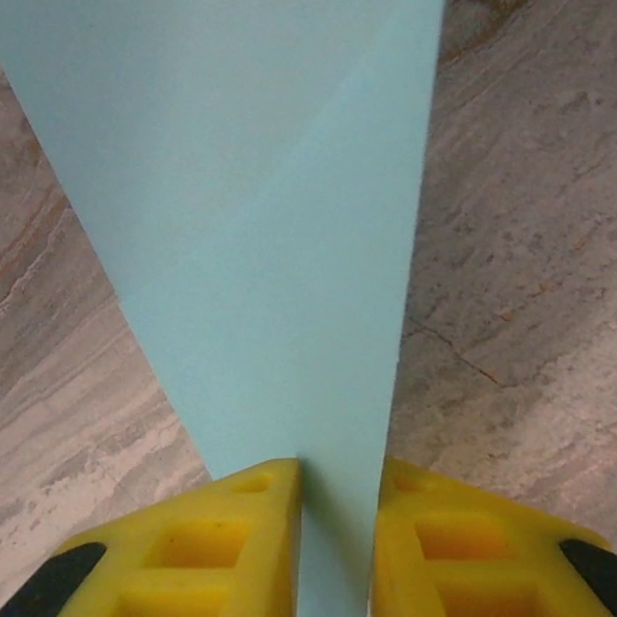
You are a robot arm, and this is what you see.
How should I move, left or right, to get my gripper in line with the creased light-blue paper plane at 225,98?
Left.
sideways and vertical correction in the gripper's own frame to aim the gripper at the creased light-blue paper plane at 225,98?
2.1 centimeters left / 5.8 centimeters up.
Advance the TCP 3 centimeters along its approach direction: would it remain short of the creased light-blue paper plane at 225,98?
Yep.
